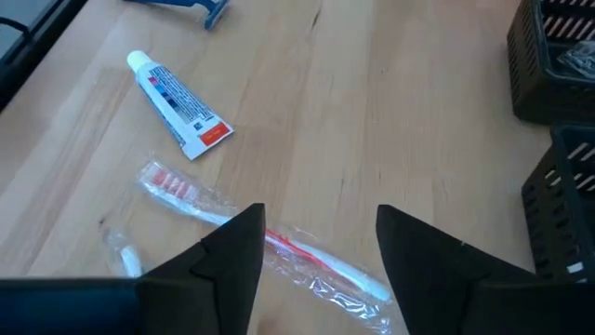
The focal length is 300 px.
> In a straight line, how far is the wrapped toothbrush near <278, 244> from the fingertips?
0.071 m
